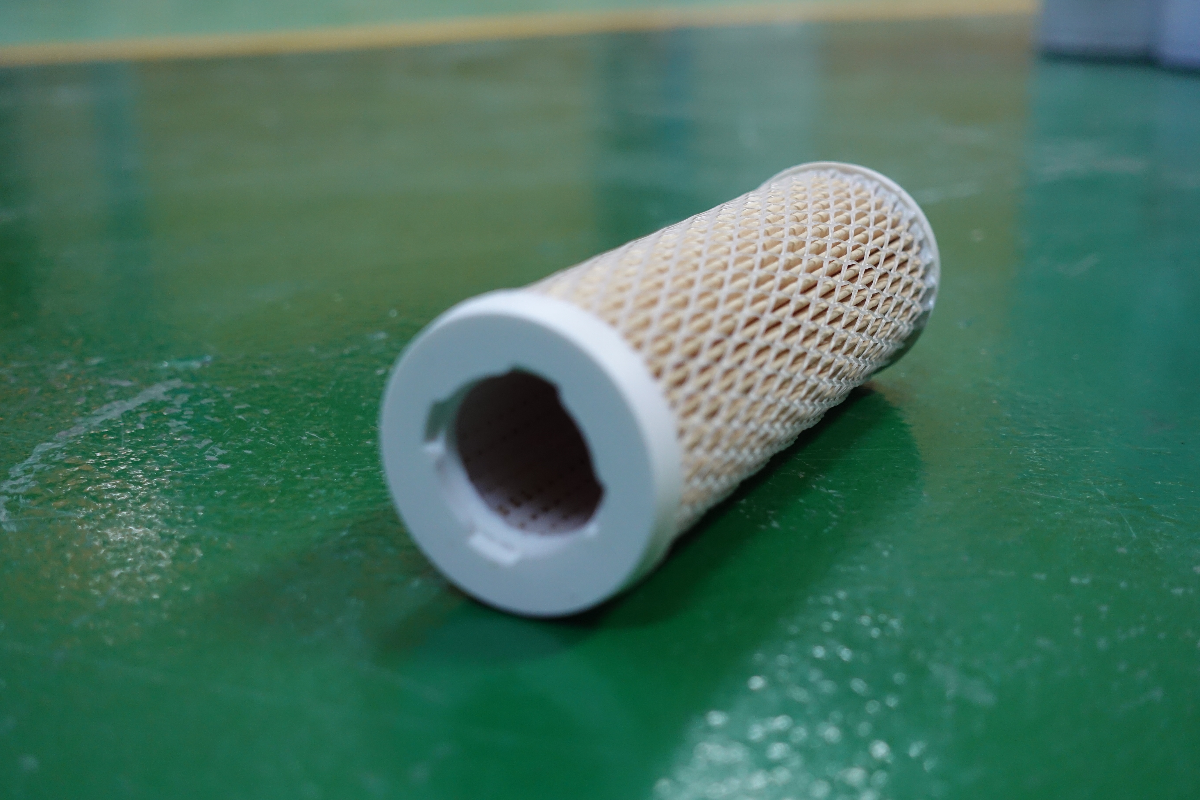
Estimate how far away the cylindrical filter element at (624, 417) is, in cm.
41.2
